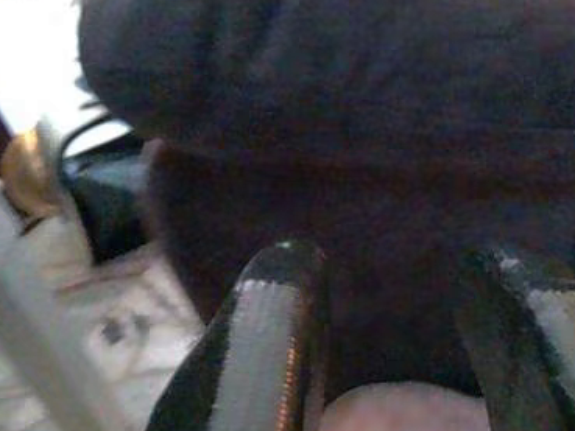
farther item, point (519, 192) vs point (184, 5)	point (519, 192)
point-to-point distance point (184, 5)–point (519, 192)	15.9 cm
point (529, 140) or point (61, 269) farther away	point (61, 269)
line length point (61, 269) to point (549, 311)	99.0 cm
range offset point (234, 213) behind point (549, 311)	22.1 cm
depth reading for point (525, 95)	22.2 cm
point (525, 95) distance from point (234, 213)	13.6 cm
